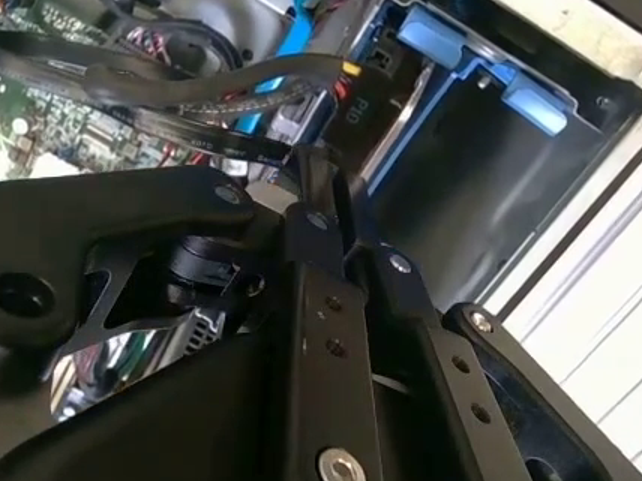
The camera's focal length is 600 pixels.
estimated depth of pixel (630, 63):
13.8 centimetres
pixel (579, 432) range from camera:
10.0 centimetres
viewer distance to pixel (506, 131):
22.0 centimetres
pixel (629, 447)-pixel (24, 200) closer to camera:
pixel (24, 200)
